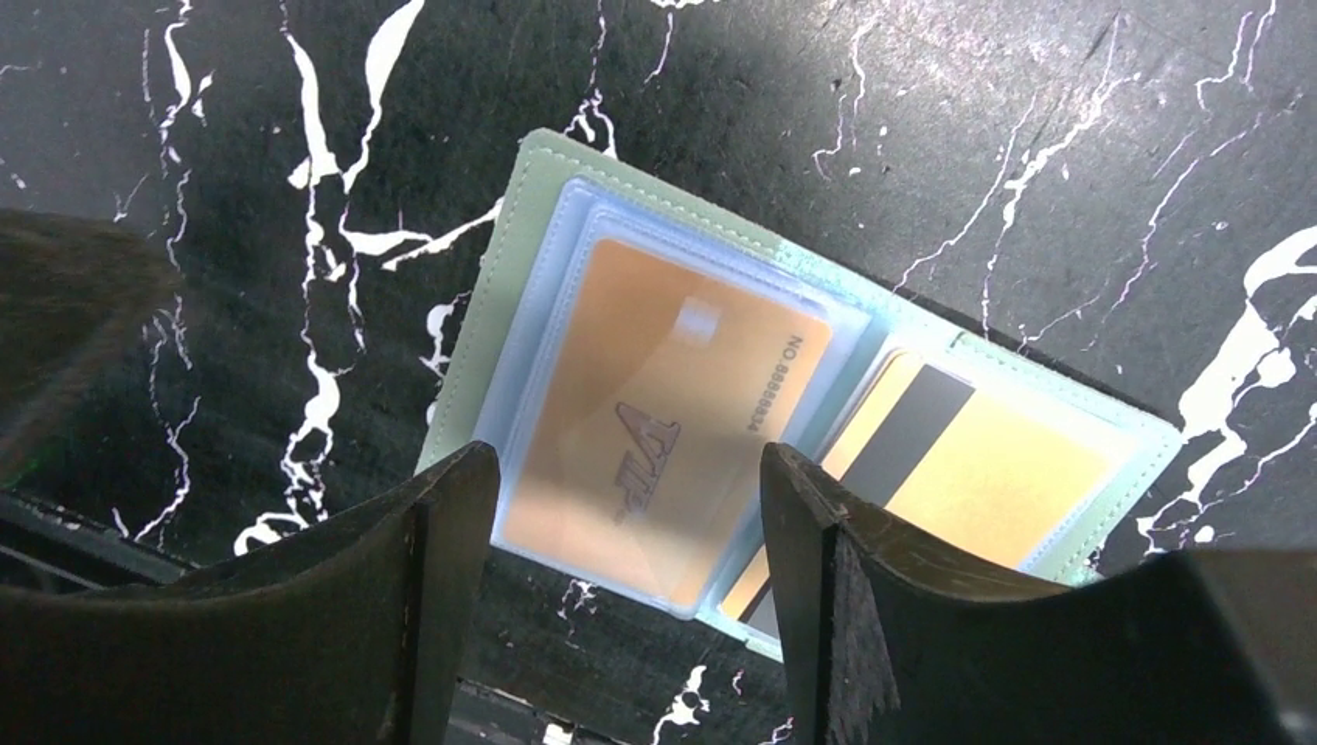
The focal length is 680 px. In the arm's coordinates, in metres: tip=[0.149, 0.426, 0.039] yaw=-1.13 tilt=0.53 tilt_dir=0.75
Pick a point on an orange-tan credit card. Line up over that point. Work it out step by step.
Orange-tan credit card: pixel (688, 356)
Spot straight below the gripper: (635, 433)
Gap right in the image: about 0.013 m
Gap up in the image: about 0.020 m
Image right, in the arm's axes = (cos(yaw), sin(yaw)) = (cos(-1.13), sin(-1.13)) = (0.427, -0.904)
Image up, in the arm's axes = (-sin(yaw), cos(yaw)) = (0.904, 0.427)
Move = gap right * image right + gap up * image up = 0.013 * (0.427, -0.904) + 0.020 * (0.904, 0.427) = (0.024, -0.003) m
Target = tip + move = (0.149, 0.426) + (0.024, -0.003) = (0.173, 0.423) m
Length of the move = sqrt(0.024^2 + (-0.003)^2) = 0.024 m
Lined up to begin with (within 0.02 m)? 0.024 >= 0.02, so no
